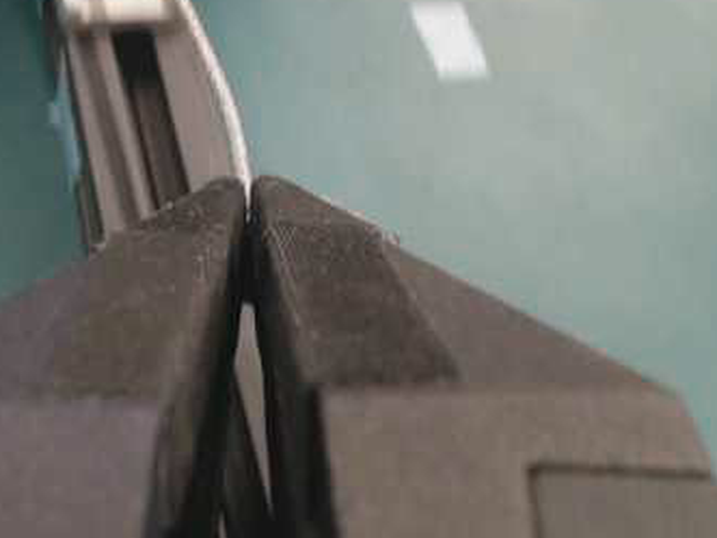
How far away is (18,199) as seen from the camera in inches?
8.73

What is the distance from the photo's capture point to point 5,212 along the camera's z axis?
220mm

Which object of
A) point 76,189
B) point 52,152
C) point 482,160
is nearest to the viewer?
point 76,189

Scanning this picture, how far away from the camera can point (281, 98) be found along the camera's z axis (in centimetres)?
24.8

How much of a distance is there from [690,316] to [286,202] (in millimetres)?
35

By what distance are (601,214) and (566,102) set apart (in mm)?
26

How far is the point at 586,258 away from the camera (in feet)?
0.440

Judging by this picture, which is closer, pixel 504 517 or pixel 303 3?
pixel 504 517

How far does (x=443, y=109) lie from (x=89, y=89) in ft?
0.271

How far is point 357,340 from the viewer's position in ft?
0.257

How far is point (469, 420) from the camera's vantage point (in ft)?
0.215

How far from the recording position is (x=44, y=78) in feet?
0.778

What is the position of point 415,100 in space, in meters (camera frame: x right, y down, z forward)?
(0.011, -0.031, 0.255)

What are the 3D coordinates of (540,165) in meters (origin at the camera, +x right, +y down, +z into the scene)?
(0.033, -0.019, 0.252)

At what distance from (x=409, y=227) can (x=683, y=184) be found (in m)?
0.054

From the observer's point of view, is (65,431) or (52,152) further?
(52,152)

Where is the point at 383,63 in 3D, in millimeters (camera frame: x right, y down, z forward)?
(5, -39, 259)

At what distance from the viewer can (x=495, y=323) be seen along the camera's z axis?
0.276ft

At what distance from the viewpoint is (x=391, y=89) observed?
0.837 ft

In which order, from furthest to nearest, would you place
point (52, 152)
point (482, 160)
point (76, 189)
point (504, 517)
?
point (482, 160) → point (52, 152) → point (76, 189) → point (504, 517)

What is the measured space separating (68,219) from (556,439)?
0.549 feet

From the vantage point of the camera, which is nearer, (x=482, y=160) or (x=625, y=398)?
(x=625, y=398)
